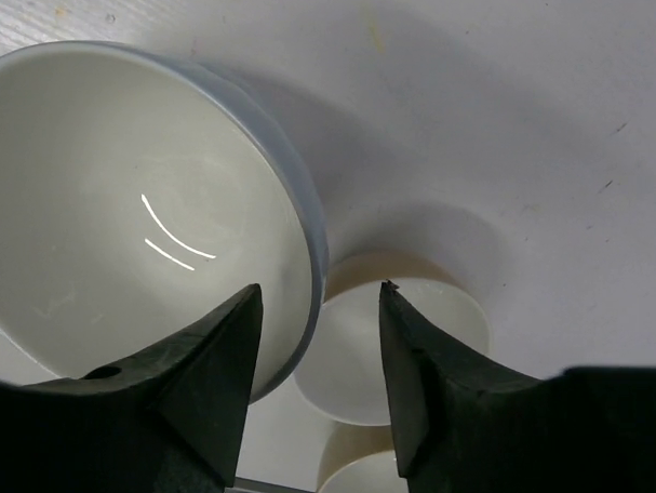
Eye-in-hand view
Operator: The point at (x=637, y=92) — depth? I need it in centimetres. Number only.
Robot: 22.8
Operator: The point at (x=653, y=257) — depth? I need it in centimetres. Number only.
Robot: 29.2
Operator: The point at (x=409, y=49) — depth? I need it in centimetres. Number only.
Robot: 20.7
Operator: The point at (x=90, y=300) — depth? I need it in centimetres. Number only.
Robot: 17.7
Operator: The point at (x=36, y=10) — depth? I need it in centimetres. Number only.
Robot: 18.6
